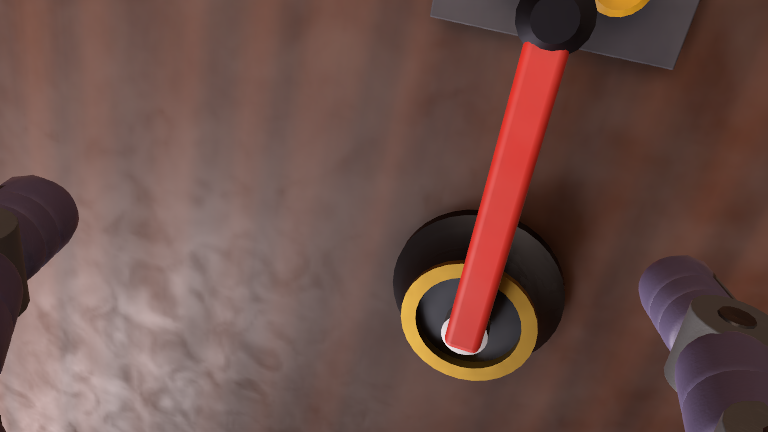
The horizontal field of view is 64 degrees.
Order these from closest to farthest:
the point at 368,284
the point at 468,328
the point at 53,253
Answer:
the point at 53,253 → the point at 468,328 → the point at 368,284

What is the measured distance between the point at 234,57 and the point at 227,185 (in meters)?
0.079

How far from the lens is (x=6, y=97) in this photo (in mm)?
395

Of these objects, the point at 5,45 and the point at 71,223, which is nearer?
the point at 71,223

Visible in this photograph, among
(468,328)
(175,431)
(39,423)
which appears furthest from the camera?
(39,423)

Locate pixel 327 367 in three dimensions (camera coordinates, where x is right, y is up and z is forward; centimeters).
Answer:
(-3.8, -10.2, 41.2)

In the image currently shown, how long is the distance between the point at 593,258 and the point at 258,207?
0.649 feet

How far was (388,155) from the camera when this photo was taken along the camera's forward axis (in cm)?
33.8

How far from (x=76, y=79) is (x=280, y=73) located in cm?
13.7

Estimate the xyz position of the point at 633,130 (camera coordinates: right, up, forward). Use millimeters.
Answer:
(122, 42, 298)

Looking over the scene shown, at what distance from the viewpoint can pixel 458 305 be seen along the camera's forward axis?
289mm

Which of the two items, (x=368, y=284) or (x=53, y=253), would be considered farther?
(x=368, y=284)

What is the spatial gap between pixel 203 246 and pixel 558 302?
225 mm

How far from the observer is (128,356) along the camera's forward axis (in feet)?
1.513

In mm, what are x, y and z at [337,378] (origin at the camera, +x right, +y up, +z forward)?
(-32, -110, 413)

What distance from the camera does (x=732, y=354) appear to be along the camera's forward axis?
102mm

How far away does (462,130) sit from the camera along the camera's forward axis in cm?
32.1

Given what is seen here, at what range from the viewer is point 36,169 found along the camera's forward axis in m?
0.412

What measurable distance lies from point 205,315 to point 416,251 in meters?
0.171

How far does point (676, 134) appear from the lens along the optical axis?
0.961 feet

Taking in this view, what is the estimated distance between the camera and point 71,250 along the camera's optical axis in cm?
43.3

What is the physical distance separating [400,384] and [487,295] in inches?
5.69

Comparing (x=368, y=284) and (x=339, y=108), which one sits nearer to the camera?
(x=339, y=108)
